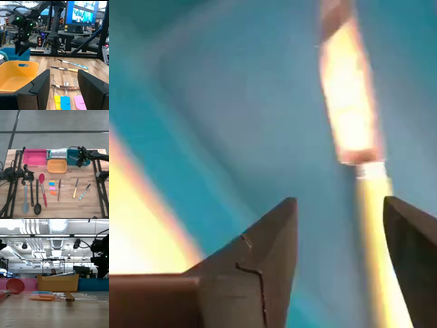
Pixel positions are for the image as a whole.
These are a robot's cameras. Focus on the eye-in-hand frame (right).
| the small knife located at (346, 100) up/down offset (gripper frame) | Up 2.9 centimetres. |
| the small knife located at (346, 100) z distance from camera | 17.0 centimetres. |
